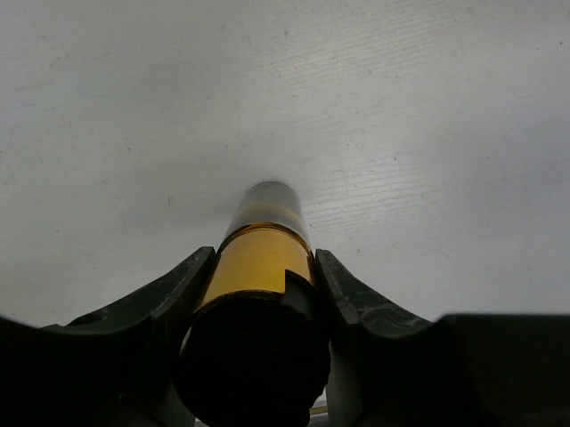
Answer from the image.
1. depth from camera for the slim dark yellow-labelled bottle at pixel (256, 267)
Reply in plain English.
Approximately 103 mm.
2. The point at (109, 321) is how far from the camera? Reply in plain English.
Depth: 71 mm.
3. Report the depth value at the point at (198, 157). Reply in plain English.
The camera is 247 mm from the point at (198, 157).
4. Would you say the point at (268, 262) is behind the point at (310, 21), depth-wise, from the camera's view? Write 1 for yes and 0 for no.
0
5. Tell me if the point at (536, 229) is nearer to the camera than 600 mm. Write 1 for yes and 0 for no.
1
